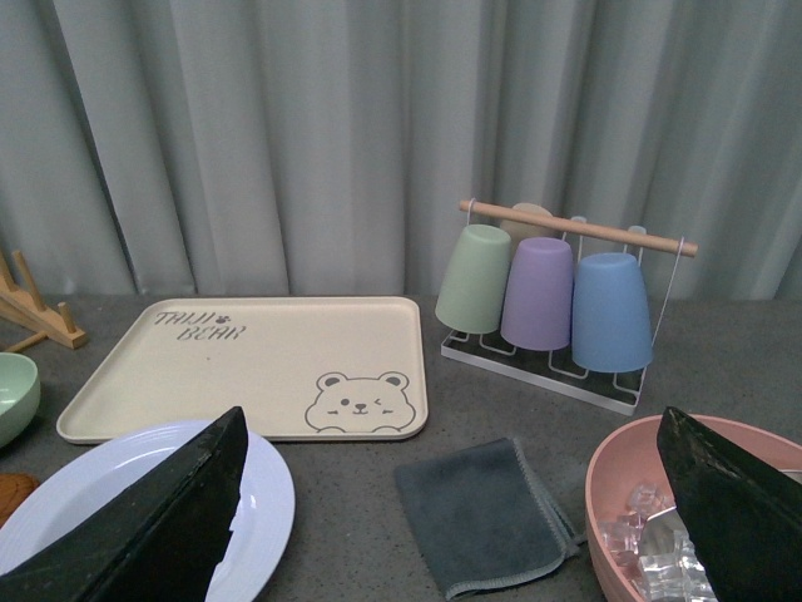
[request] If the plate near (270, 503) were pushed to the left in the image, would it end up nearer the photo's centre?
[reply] no
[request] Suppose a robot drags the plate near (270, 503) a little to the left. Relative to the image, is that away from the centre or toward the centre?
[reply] away from the centre
